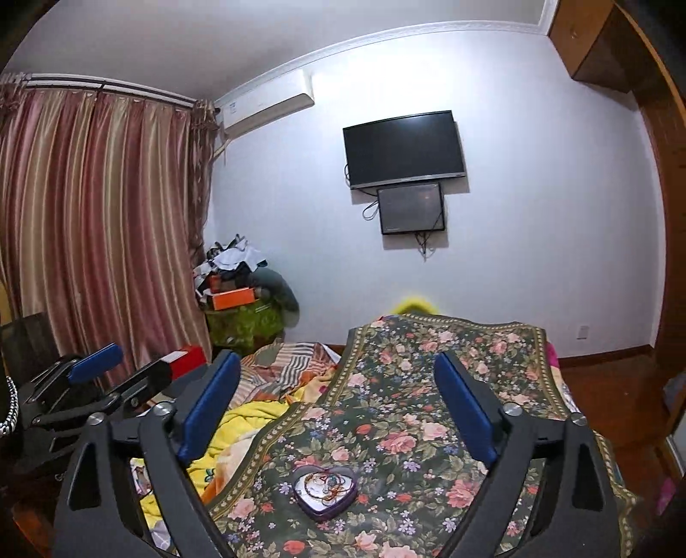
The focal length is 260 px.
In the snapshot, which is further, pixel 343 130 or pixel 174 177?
pixel 174 177

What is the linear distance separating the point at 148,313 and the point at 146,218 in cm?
68.0

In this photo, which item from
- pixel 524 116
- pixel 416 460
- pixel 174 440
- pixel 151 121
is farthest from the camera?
pixel 151 121

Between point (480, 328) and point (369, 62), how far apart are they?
1.867 metres

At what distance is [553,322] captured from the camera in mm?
1270

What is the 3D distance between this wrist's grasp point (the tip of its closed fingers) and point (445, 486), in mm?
364

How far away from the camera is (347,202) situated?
5.572 ft

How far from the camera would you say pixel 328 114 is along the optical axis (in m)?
1.621

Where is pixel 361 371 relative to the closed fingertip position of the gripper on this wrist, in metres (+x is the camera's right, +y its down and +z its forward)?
(0.080, 0.225, 0.640)

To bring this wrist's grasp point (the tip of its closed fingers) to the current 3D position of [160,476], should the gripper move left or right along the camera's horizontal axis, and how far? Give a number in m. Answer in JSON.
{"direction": "left", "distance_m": 0.049}

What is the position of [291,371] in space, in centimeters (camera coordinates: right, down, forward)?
(-19.3, 39.4, 113.7)

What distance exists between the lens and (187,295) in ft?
5.690

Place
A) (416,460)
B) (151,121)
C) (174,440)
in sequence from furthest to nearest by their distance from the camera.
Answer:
1. (151,121)
2. (416,460)
3. (174,440)

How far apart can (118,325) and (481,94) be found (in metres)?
2.759

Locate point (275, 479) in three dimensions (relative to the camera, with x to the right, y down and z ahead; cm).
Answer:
(-9.9, 32.5, 34.7)

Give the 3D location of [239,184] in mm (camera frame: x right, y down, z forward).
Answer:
(-806, -838, 2032)

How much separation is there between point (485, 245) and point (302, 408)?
1381 millimetres

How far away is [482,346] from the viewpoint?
0.774m

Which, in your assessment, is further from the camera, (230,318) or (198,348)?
(230,318)

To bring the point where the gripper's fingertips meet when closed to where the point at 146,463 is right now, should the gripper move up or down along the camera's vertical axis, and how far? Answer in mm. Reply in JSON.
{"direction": "down", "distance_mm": 16}

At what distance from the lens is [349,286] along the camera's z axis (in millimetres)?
1803

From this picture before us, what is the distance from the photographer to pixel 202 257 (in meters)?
2.080

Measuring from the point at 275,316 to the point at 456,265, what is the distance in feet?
4.297

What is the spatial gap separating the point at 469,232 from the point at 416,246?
1.131ft

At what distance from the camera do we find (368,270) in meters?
1.730

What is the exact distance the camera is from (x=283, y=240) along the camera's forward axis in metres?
1.942

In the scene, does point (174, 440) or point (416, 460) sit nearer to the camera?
point (174, 440)
